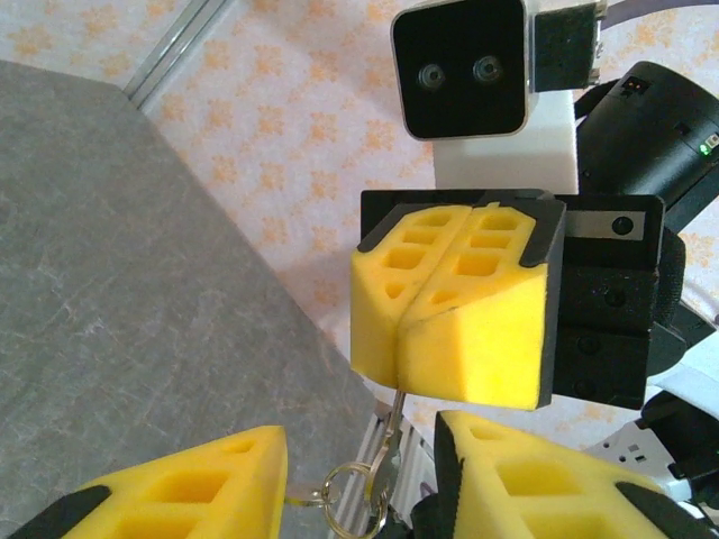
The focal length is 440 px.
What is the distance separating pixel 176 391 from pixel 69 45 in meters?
0.522

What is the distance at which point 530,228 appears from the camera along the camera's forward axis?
0.372ft

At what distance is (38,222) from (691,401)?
0.599 m

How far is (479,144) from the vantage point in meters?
0.160

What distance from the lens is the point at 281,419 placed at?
1.810 feet

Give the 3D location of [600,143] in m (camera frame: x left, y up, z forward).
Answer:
(-0.112, 0.058, 0.198)

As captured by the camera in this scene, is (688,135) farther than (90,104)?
No

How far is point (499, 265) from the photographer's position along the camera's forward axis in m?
0.100

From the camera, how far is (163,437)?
412mm

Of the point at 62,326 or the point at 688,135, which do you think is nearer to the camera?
the point at 688,135

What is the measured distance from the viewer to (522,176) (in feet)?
0.523

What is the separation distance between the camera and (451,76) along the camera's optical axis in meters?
0.142

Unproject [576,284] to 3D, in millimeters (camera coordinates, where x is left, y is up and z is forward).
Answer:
(-73, -5, 144)

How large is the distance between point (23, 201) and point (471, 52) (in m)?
0.494

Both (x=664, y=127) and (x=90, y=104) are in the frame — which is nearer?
(x=664, y=127)

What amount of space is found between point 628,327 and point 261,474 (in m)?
0.124

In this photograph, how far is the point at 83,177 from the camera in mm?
545
